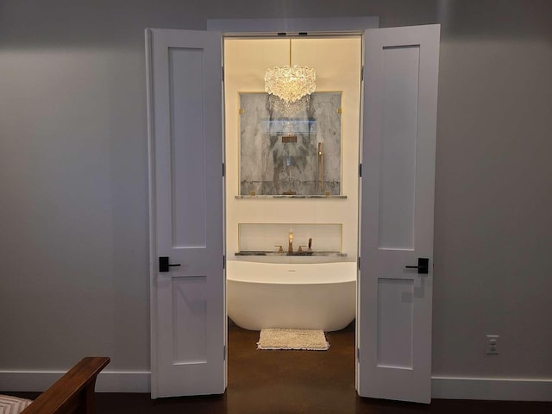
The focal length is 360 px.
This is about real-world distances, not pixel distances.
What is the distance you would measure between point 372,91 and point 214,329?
71.4 inches

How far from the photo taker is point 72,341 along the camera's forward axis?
2488mm

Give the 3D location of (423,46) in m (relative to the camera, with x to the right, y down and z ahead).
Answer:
(0.88, -0.96, 2.15)

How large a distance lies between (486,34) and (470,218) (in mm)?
1168

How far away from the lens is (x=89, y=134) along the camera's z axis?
242 centimetres

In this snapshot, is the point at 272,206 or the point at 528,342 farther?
the point at 272,206

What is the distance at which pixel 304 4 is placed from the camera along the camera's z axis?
2.32 metres

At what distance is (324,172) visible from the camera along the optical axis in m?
4.14

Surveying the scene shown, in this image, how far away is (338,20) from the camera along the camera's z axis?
90.7 inches

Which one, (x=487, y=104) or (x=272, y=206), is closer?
(x=487, y=104)

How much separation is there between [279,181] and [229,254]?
40.0 inches

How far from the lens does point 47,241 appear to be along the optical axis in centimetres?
246

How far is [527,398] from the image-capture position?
2.38 meters

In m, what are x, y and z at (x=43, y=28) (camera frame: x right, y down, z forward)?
(-1.53, -1.17, 2.37)

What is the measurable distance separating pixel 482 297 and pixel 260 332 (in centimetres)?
195

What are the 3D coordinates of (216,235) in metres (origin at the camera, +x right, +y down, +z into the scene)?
(-0.38, 0.19, 2.32)

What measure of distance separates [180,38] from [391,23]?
1335 millimetres

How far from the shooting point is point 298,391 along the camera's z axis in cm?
248

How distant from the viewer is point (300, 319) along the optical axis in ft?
11.3

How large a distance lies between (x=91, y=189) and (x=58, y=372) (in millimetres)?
1290
